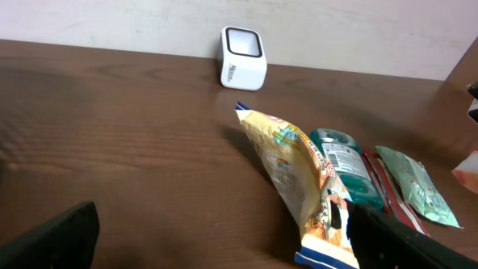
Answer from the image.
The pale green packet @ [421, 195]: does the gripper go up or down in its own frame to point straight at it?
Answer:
down
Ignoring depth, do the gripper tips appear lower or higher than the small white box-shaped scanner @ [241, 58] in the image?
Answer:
Lower
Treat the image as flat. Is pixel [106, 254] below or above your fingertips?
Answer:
Below
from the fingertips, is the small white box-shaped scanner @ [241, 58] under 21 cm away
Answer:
No
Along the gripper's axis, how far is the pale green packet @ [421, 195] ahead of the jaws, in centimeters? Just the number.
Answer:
18.7
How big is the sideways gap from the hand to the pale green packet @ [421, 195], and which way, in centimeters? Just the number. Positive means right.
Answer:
+25.6
